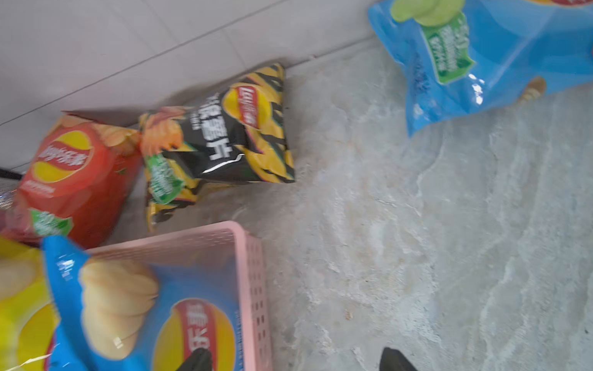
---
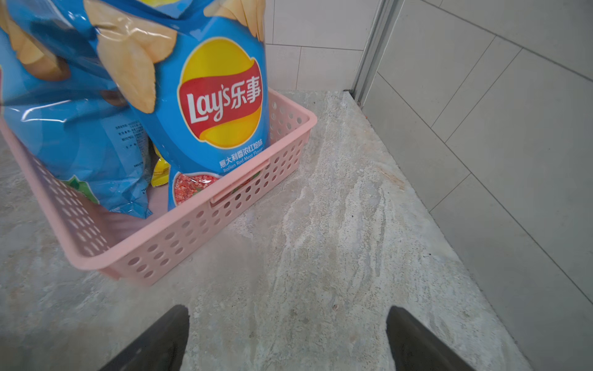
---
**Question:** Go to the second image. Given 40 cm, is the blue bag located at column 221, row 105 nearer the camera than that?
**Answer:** Yes.

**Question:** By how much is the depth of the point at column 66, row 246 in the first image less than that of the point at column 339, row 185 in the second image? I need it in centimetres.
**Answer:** 14.7 cm.

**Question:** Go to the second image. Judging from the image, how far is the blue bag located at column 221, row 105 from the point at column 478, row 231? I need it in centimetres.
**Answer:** 35.5 cm.

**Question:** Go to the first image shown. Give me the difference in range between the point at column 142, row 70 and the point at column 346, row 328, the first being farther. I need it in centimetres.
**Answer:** 9.3 cm.

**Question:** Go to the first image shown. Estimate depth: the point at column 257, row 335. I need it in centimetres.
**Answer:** 24.5 cm.

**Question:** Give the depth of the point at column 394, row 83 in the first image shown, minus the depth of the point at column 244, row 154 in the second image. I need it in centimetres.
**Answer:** 12.9 cm.

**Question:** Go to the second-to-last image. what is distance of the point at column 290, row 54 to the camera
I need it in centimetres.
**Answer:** 37.9 cm.

